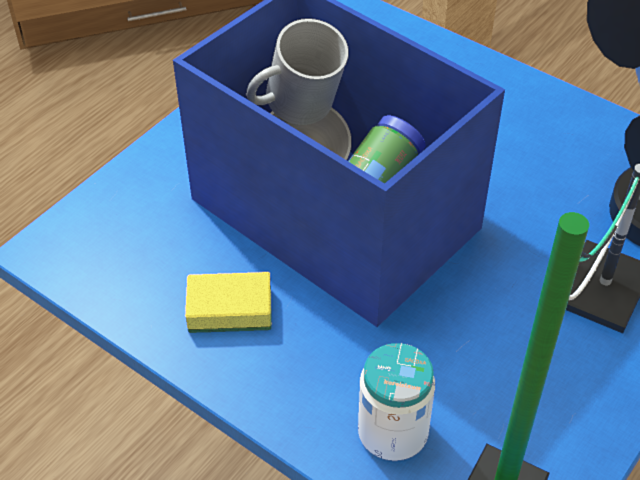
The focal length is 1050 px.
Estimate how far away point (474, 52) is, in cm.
150.3
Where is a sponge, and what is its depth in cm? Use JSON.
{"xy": [228, 302], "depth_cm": 116.6}
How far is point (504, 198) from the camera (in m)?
1.313
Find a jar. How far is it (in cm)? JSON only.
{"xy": [396, 401], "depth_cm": 98.8}
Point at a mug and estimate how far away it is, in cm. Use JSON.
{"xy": [309, 58], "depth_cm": 124.7}
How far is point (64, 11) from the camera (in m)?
2.560
